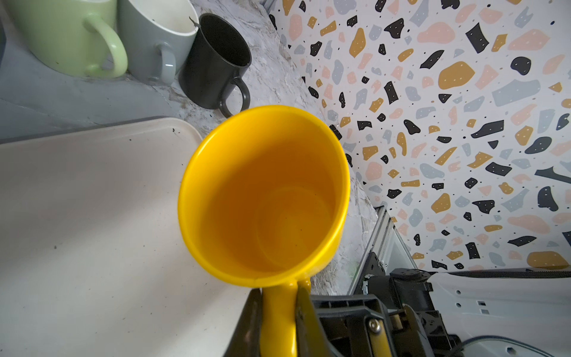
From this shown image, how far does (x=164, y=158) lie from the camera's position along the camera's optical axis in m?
0.271

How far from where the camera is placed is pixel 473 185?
1.822ft

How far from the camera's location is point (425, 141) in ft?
1.874

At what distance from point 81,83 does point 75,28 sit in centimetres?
7.7

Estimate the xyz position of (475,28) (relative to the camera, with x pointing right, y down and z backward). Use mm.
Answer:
(431, -334, -448)

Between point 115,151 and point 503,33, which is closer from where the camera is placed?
point 115,151

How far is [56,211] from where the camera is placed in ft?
0.624

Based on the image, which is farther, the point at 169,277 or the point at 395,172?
the point at 395,172

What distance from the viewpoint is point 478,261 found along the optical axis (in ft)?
2.013

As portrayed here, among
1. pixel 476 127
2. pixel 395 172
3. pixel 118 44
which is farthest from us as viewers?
pixel 395 172

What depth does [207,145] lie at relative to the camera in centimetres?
9.6

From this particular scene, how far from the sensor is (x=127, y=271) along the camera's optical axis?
20.9cm

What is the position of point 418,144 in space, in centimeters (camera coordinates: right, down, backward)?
(39.7, -11.7, -58.2)

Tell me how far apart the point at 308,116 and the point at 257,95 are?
15.75 inches

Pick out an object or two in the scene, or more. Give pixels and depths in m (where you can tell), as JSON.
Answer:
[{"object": "yellow mug", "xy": [263, 191]}, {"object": "green mug", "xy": [61, 37], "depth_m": 0.188}, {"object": "tray", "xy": [92, 200], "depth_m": 0.210}, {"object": "grey mug", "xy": [155, 40], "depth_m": 0.223}, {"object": "black mug", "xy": [216, 61], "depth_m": 0.272}]

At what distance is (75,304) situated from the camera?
180 millimetres

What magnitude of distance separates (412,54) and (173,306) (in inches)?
27.64

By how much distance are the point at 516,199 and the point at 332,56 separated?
2.011 ft
